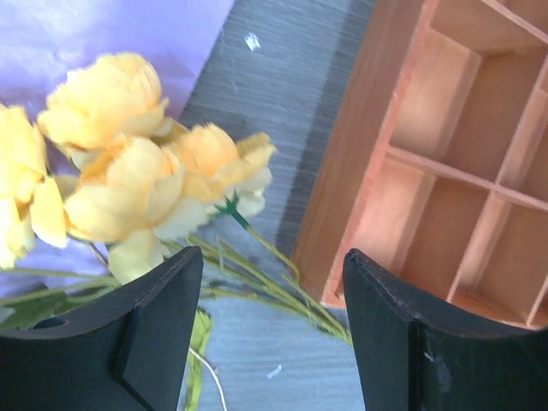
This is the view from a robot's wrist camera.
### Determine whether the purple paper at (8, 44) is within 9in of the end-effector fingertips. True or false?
true

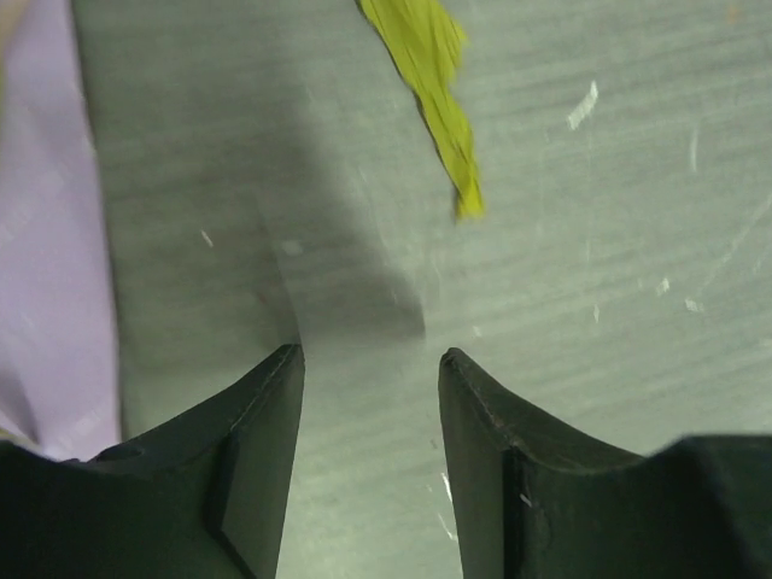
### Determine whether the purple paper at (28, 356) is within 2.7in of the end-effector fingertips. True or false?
false

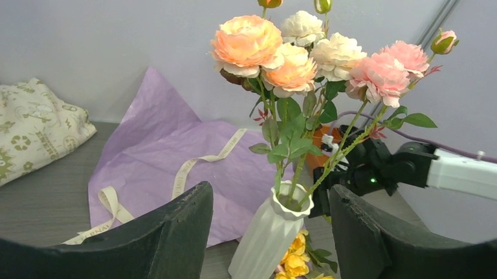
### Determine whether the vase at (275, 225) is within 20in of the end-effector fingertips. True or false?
true

